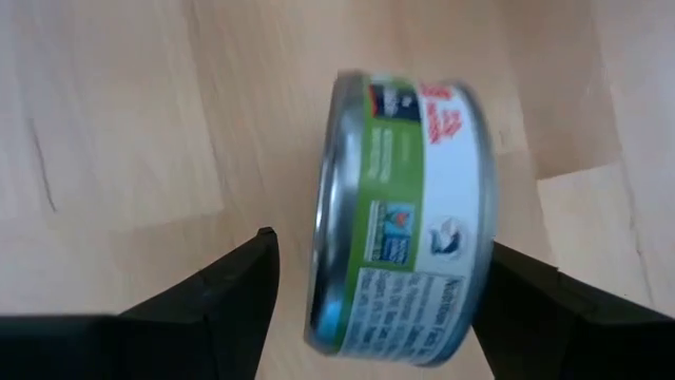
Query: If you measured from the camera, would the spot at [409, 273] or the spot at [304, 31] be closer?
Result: The spot at [409, 273]
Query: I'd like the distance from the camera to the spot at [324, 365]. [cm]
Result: 14.7 centimetres
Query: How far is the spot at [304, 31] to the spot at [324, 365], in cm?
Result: 14.7 centimetres
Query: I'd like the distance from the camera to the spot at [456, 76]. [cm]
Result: 15.8 centimetres
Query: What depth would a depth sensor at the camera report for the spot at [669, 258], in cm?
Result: 16.7 centimetres
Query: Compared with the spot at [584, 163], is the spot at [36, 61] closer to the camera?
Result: Yep
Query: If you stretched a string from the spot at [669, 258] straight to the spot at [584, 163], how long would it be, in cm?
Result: 6.4 centimetres
